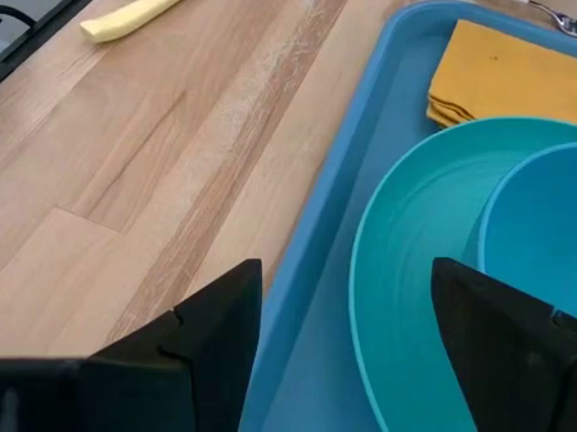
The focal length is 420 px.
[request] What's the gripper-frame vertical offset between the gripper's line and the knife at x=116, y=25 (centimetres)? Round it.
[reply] up 7
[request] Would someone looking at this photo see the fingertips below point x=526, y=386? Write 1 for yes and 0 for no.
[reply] 0
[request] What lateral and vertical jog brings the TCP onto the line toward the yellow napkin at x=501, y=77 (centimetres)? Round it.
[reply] right 14 and up 3
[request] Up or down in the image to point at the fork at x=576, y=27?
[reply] up
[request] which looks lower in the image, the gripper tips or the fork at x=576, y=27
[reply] the gripper tips
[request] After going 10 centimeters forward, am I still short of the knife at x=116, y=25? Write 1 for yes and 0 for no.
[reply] 1
